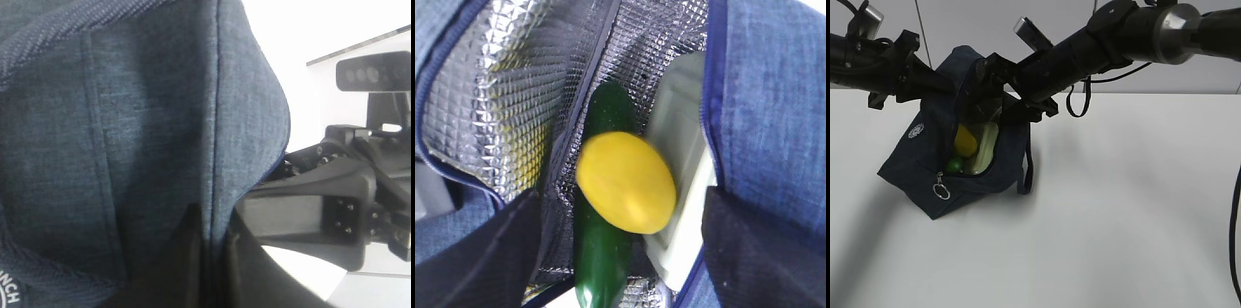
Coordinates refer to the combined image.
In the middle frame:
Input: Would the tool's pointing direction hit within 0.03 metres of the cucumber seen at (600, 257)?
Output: No
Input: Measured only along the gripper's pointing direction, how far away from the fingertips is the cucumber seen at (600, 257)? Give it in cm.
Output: About 4.1 centimetres, forward only.
